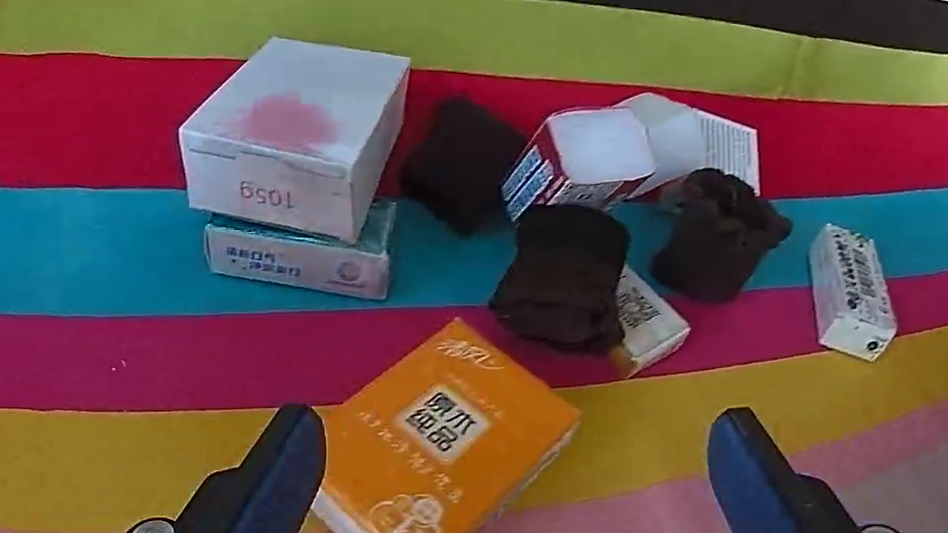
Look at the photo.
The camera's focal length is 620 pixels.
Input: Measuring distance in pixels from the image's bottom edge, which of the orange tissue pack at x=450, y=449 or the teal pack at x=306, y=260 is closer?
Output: The orange tissue pack
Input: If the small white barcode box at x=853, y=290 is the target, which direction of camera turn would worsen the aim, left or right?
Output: Left
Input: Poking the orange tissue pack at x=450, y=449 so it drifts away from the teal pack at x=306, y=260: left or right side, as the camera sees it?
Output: Left
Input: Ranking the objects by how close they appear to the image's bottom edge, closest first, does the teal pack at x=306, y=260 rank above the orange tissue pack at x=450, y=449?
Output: No
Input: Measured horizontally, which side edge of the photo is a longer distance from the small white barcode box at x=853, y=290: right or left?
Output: Left
